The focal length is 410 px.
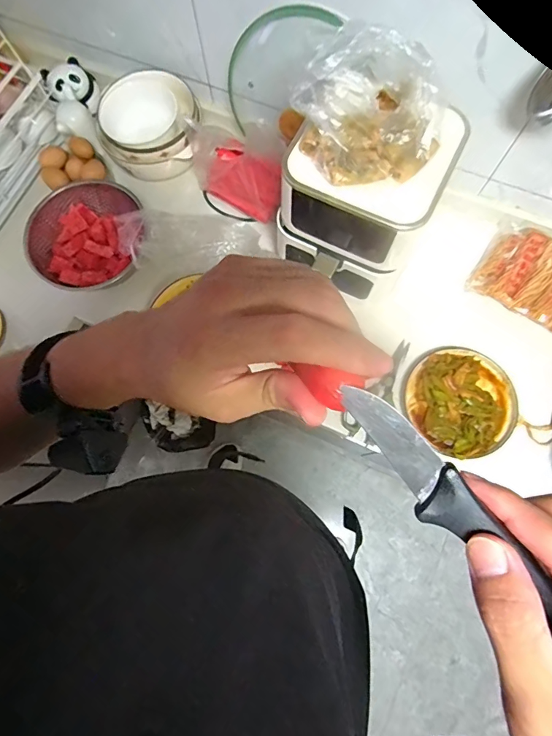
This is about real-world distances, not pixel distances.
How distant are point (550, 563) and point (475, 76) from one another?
2.462 ft

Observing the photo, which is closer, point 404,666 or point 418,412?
point 418,412

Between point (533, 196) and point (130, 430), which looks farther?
point (130, 430)

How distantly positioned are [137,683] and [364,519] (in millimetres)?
1281

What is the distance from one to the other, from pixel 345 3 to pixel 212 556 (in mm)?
794

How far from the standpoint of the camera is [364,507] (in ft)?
4.892

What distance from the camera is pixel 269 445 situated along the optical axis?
5.052ft

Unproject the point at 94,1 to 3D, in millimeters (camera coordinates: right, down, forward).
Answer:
(-394, -797, 898)

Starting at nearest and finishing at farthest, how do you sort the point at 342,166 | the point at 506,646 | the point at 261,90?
the point at 506,646 → the point at 342,166 → the point at 261,90

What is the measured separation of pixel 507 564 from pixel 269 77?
2.953ft

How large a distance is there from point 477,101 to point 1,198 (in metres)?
0.943

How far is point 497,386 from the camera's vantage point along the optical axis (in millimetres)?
776

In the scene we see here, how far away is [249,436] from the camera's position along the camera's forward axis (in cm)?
154.8

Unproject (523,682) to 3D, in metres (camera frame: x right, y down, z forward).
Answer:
(0.093, 0.118, 0.156)

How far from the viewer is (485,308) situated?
2.686 feet

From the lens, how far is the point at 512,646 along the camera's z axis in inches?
6.19

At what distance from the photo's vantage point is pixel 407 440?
0.599ft

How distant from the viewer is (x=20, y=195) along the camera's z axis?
91.0 cm

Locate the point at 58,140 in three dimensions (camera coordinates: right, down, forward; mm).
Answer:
(-485, -506, 920)

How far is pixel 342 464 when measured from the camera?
148.3cm

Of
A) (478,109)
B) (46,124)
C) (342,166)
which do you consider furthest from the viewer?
(46,124)

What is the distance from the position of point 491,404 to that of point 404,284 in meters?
0.275

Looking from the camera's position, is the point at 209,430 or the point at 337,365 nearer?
the point at 337,365
